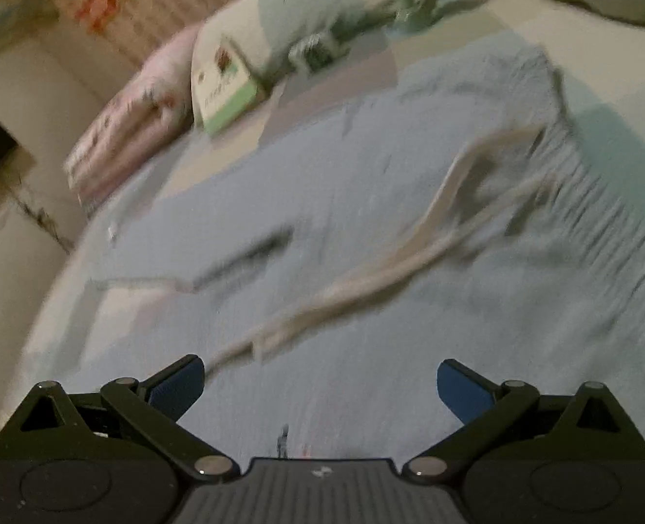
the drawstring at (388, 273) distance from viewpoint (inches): 8.7
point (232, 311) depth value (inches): 12.4
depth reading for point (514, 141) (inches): 7.7
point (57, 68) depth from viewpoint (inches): 76.3
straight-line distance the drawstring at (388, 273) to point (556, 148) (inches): 5.2
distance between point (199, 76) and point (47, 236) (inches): 64.4
